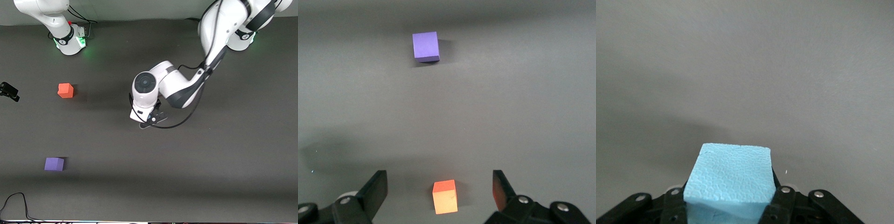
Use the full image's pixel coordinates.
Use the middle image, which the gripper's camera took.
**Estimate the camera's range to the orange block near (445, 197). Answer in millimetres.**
Looks like 487 millimetres.

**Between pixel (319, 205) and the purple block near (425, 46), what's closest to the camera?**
The purple block near (425, 46) is closer.

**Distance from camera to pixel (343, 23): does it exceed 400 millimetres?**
Yep

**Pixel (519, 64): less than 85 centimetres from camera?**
Yep

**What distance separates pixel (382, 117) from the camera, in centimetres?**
Around 52.6 centimetres.

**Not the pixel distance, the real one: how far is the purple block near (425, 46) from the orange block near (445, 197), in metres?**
0.398 metres

